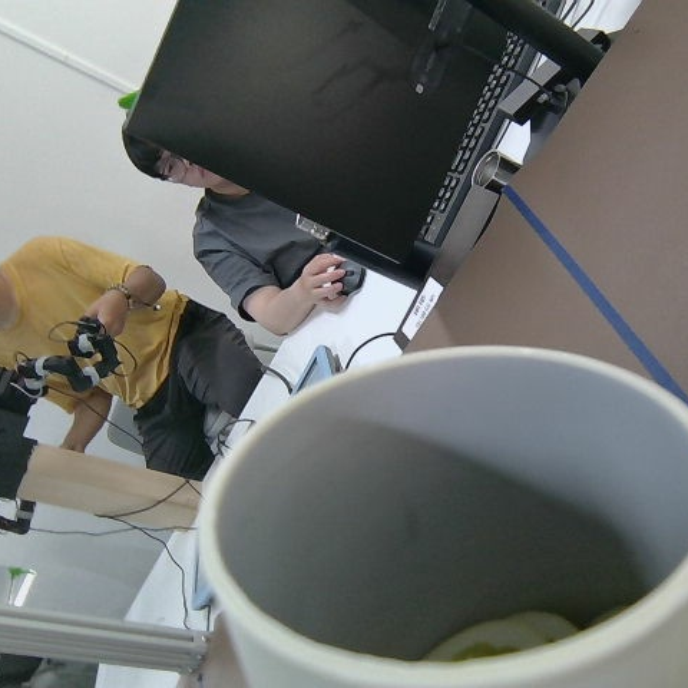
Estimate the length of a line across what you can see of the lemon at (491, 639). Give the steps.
True size ≈ 3.3 cm
Endpoints: (427, 656), (567, 620)
Size in the image = √((567 − 427)² + (656 − 620)²) = 145 px
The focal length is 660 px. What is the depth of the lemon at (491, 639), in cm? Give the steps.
Depth = focal length × true size ÷ size in the image = 660 × 3.3 ÷ 145 = 15.0 cm
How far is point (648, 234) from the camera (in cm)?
49.1
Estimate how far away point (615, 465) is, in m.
0.122
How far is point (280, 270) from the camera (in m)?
1.604
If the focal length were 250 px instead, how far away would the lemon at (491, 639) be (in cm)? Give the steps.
Depth = focal length × true size ÷ size in the image = 250 × 3.3 ÷ 145 = 5.7 cm
